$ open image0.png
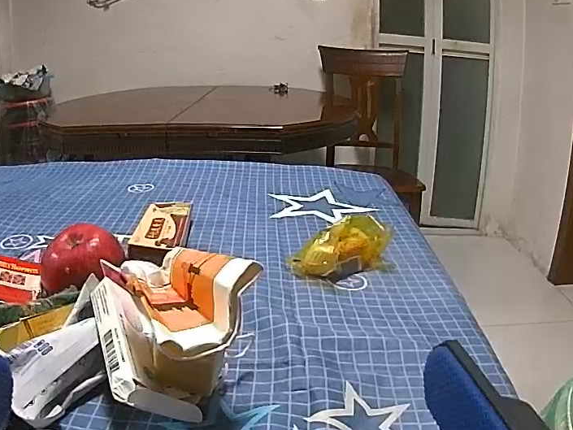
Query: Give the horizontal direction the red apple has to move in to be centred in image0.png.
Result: right
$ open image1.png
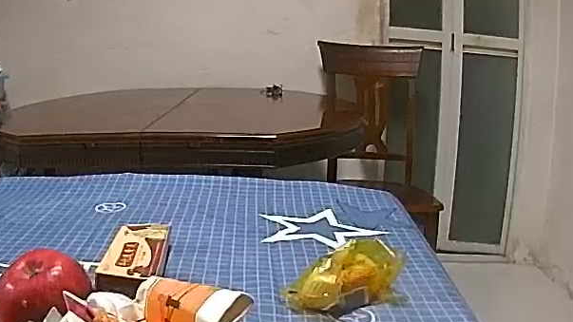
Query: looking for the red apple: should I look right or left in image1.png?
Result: left
